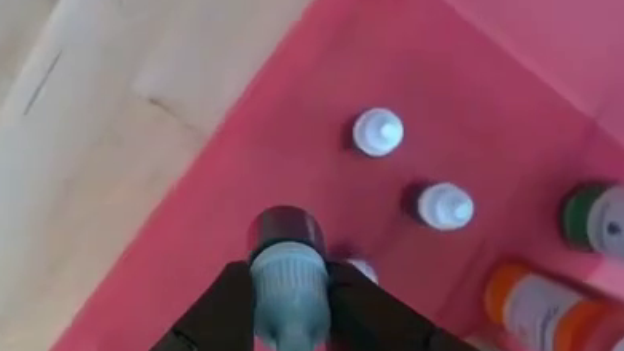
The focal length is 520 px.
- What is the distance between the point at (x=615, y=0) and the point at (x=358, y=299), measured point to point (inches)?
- Estimated: 9 inches.
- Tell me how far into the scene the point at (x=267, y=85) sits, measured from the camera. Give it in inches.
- Close to 9 inches.
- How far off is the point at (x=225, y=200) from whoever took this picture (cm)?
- Somewhere near 23 centimetres.
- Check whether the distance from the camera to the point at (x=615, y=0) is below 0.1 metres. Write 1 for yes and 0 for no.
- 0
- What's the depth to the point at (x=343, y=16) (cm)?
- Maybe 24 centimetres.
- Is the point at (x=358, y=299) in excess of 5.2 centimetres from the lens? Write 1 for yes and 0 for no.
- 1
